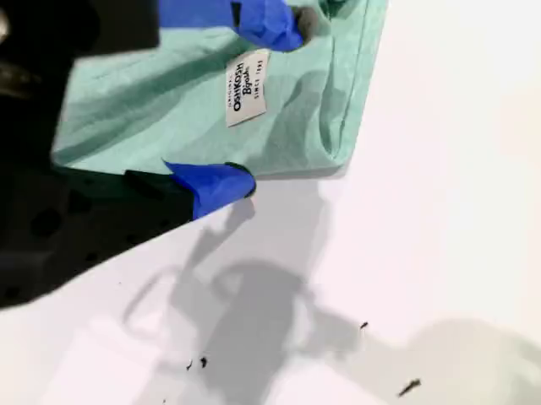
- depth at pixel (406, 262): 82 millimeters
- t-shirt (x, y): (153, 110)
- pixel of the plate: not in frame
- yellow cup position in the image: not in the image
